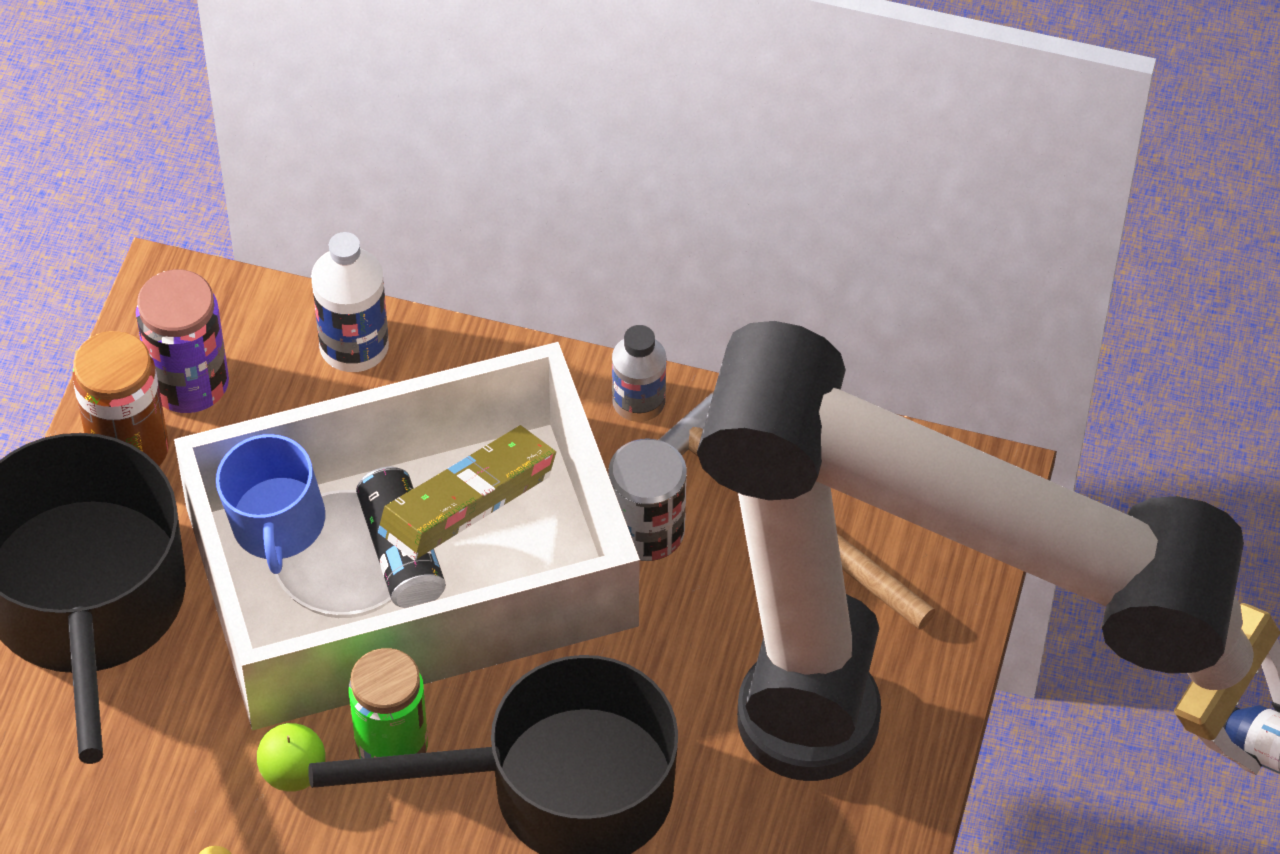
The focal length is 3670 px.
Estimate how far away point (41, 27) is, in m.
5.091
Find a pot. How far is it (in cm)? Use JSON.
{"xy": [86, 562], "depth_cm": 353.9}
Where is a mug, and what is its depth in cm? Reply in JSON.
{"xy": [271, 498], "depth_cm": 352.0}
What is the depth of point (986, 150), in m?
3.672
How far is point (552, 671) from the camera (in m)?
3.385
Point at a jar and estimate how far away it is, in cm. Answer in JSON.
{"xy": [183, 339], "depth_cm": 353.8}
